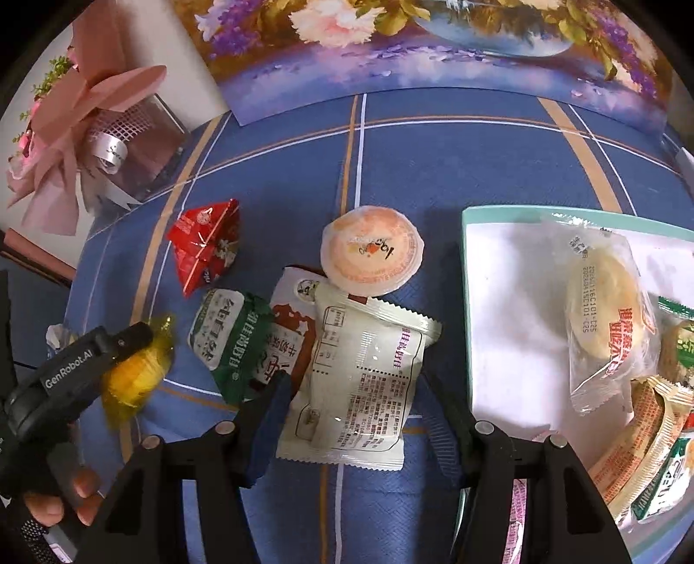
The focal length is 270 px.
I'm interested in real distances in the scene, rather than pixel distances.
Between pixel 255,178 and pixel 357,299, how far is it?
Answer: about 6.7 in
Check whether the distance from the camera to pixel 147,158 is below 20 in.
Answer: yep
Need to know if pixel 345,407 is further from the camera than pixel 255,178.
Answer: nope
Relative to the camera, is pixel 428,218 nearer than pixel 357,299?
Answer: nope
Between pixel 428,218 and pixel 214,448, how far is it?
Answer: about 6.3 in
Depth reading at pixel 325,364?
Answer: about 4.4 in
